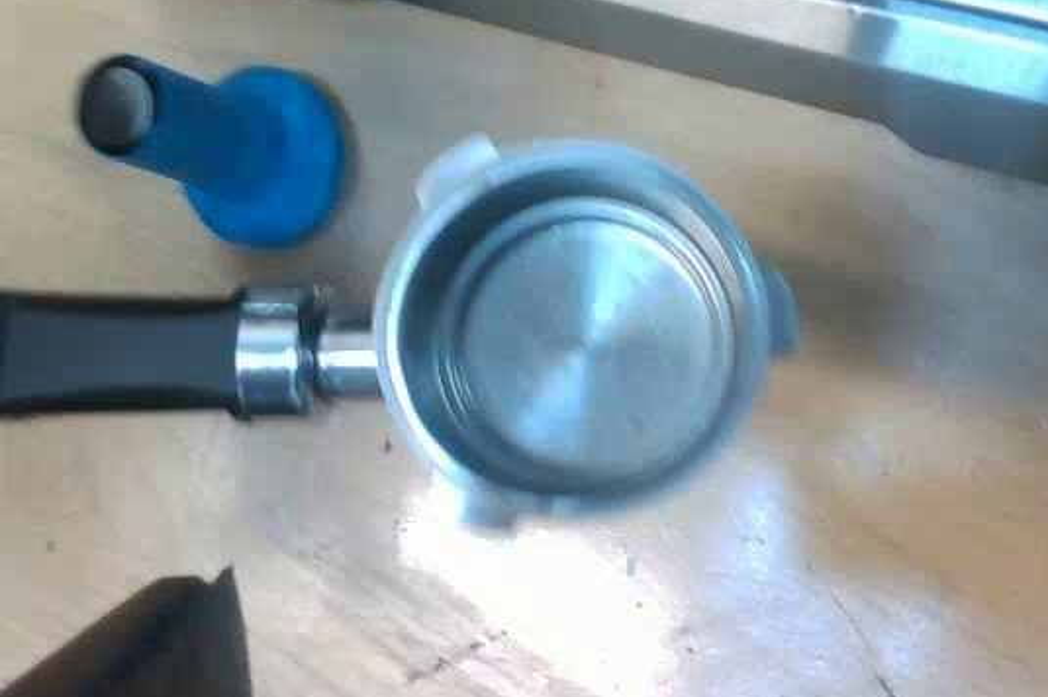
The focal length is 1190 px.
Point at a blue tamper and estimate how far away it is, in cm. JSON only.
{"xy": [245, 151], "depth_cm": 31.5}
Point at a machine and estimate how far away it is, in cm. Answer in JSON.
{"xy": [823, 4], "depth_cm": 25.3}
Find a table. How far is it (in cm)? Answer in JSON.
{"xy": [941, 453], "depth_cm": 29.9}
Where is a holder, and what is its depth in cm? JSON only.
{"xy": [569, 325], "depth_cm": 21.6}
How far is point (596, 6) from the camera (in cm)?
27.6
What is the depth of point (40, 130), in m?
0.37
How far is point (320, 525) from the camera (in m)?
0.34
